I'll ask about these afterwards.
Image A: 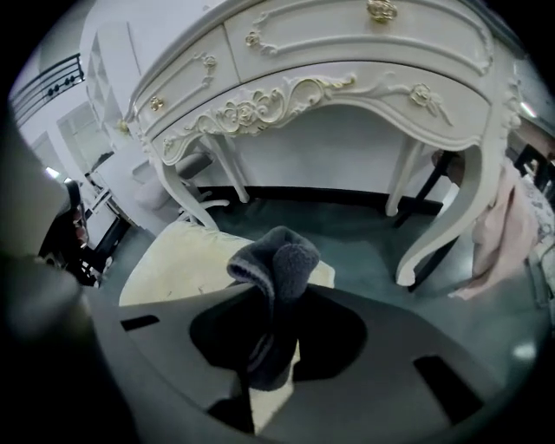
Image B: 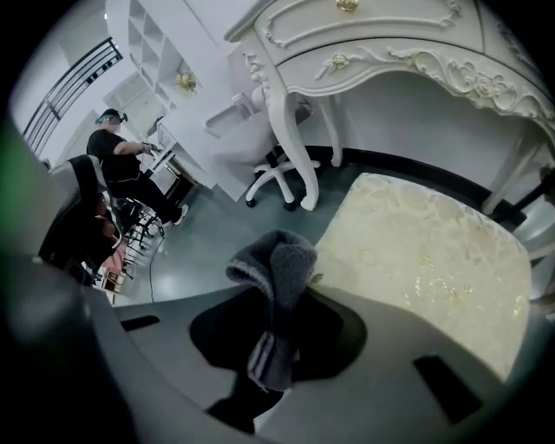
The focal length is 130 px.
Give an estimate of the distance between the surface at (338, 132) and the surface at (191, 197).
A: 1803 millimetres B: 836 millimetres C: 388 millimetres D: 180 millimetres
A: 1803 millimetres
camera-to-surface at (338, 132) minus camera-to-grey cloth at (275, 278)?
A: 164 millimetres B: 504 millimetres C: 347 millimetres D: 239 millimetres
B: 504 millimetres
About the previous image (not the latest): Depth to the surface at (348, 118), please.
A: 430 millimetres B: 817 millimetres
A: 430 millimetres
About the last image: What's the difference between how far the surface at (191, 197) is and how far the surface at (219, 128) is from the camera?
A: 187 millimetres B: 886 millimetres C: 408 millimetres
B: 886 millimetres
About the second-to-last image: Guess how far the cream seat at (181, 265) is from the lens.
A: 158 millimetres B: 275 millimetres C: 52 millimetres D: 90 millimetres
A: 158 millimetres
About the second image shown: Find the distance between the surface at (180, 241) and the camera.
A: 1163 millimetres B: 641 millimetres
A: 1163 millimetres
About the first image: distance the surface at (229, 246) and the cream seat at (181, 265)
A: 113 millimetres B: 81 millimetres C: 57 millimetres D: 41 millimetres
B: 81 millimetres
